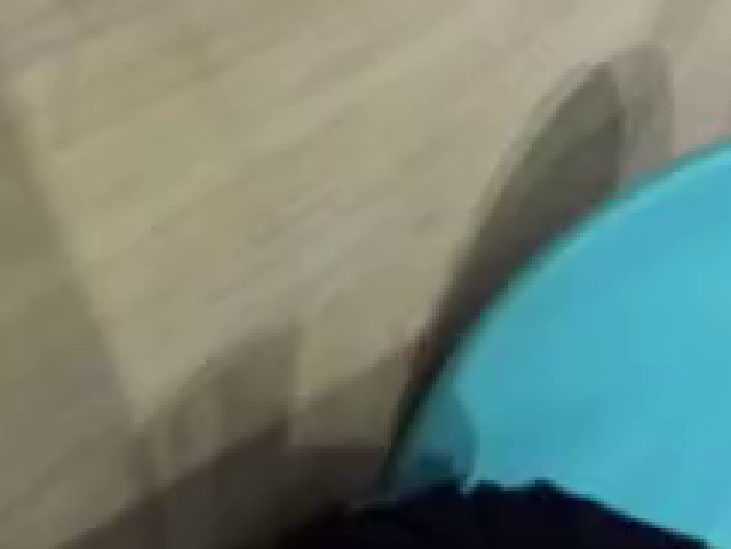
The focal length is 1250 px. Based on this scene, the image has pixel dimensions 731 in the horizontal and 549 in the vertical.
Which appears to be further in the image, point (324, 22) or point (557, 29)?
point (557, 29)

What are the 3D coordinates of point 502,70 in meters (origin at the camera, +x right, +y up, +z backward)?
(0.018, 0.027, -0.177)

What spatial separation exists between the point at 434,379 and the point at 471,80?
0.145 feet

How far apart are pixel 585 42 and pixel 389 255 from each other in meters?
0.054

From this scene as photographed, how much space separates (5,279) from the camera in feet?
0.335

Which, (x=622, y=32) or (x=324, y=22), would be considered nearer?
(x=324, y=22)

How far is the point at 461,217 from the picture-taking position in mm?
183

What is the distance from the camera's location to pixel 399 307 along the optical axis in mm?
177

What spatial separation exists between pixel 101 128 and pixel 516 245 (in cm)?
9.1

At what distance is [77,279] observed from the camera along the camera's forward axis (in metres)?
0.111

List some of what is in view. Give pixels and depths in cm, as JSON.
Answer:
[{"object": "plate", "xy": [694, 334], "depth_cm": 21.1}]

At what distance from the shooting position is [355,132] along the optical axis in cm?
14.7

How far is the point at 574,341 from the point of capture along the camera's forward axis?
0.650ft

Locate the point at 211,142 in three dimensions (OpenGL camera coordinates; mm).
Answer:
(-15, 13, -122)

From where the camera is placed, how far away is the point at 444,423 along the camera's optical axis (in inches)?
7.43

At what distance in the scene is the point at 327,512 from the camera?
0.584ft

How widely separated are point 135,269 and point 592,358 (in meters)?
0.102

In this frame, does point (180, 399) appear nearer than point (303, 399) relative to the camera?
Yes
